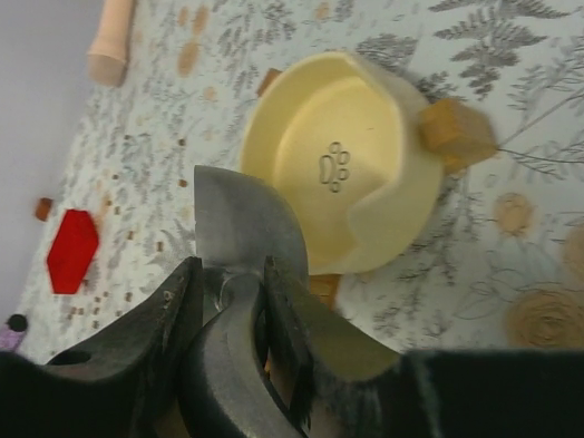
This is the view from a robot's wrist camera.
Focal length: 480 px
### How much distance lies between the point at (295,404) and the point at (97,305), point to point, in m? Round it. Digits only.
0.56

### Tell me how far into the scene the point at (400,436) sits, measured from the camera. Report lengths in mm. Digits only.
41

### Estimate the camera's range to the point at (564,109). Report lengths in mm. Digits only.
240

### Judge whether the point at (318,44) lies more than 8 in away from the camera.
Yes

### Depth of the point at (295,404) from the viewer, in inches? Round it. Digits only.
3

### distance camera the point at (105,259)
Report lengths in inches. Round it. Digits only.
23

